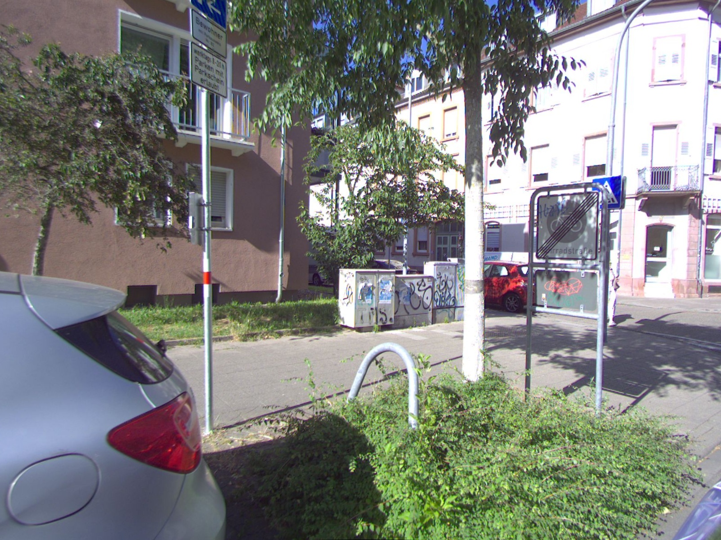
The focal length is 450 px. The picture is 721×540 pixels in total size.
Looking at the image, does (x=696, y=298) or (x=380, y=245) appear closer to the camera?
(x=380, y=245)

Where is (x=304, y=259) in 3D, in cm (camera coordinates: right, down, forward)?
(-146, -26, 1178)

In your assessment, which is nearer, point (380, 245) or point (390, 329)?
point (390, 329)

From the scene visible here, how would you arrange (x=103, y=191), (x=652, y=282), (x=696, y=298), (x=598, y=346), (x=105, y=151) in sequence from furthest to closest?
(x=652, y=282) → (x=696, y=298) → (x=598, y=346) → (x=103, y=191) → (x=105, y=151)

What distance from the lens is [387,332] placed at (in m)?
8.21

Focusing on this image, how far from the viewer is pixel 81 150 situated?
6.33m

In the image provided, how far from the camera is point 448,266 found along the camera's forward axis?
977 centimetres

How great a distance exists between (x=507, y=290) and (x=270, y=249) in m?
7.14

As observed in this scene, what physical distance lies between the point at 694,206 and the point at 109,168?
69.4 ft

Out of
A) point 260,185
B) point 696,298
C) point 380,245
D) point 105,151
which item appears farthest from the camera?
point 696,298

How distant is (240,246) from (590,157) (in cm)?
1744

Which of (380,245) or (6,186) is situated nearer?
(6,186)

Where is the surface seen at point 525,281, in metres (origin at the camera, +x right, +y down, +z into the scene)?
(4.85, 0.33, 13.11)

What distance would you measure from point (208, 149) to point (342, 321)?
17.3 feet

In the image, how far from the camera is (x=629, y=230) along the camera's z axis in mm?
19174

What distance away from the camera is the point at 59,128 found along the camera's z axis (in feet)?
18.3

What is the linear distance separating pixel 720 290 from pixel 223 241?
67.2 ft

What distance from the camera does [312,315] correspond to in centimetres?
902

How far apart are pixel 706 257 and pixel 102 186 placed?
22.0 m

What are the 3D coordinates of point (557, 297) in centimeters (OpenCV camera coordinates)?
(811, 109, 1831)

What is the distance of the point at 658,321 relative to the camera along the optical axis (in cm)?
1131

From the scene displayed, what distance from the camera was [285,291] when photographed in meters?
11.7

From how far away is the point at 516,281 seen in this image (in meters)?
13.2
